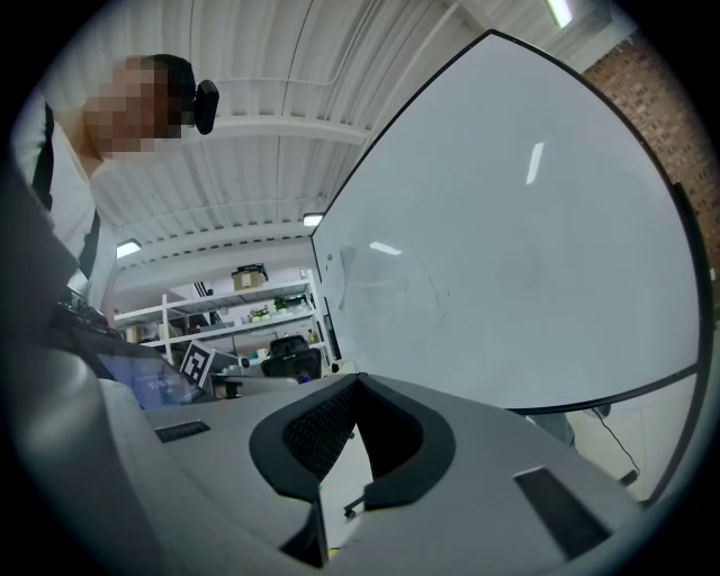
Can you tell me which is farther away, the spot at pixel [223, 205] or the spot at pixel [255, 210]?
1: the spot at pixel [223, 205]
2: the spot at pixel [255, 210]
2
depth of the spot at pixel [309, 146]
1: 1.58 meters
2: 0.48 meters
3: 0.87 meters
1
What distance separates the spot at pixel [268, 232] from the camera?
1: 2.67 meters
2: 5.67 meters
1
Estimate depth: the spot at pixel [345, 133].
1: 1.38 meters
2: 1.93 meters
1
